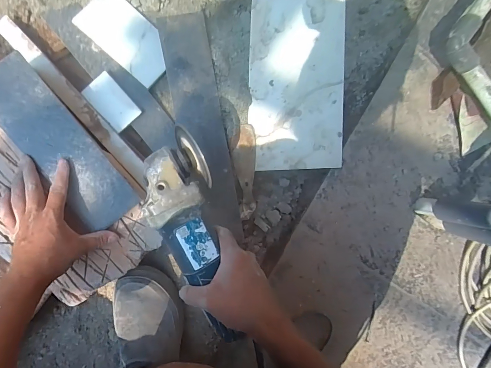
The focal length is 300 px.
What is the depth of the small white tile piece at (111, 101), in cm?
49.3
